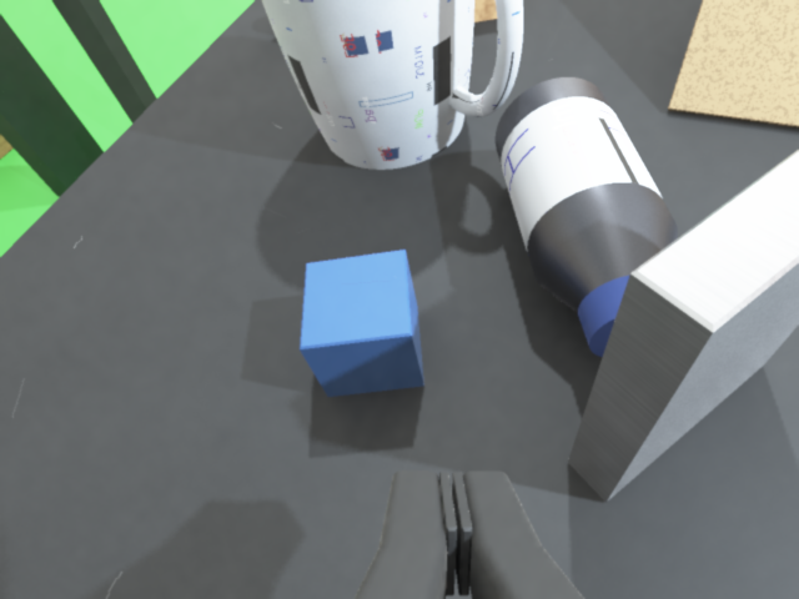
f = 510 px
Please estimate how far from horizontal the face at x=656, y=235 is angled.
44 degrees.
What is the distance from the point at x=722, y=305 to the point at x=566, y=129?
0.13 meters.
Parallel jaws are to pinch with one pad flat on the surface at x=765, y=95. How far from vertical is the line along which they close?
45 degrees.
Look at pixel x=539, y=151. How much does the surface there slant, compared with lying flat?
37 degrees.
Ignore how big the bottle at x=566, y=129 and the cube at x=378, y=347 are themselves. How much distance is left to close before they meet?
0.05 meters.
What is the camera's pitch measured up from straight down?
37 degrees.
